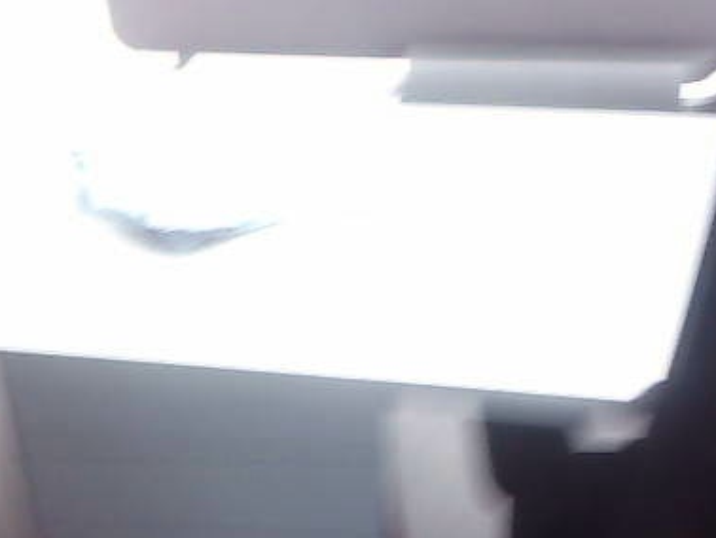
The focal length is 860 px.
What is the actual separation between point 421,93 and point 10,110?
49.6 centimetres

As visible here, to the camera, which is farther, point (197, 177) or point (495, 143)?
point (495, 143)

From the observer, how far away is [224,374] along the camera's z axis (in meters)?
0.543

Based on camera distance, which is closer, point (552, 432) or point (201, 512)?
point (552, 432)

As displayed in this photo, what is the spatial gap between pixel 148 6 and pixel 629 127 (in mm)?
638

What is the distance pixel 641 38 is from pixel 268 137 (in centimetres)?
51.8

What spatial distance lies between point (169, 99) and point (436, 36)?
34.5cm

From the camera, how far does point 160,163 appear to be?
736 millimetres

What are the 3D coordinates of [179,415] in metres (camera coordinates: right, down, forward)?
(-0.182, 0.149, 0.865)

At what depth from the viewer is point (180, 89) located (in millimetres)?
1092

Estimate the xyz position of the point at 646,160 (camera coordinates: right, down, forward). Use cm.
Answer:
(28.6, -10.8, 86.8)

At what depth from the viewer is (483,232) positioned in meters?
0.712

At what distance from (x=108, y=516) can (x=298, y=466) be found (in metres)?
0.229

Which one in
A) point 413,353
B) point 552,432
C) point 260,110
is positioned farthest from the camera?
point 260,110

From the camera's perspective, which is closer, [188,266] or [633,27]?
[188,266]

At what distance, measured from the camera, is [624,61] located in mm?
1034

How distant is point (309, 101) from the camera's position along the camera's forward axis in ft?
3.439

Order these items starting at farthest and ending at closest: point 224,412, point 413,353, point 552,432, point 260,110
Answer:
point 260,110 → point 224,412 → point 552,432 → point 413,353

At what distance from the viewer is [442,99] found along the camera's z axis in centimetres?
106.0

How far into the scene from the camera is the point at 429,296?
0.612 meters

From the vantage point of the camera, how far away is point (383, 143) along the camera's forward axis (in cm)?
91.1

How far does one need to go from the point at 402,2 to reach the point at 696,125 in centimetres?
37.9

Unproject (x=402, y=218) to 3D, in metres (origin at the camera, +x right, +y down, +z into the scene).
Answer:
(0.038, -0.043, 0.734)
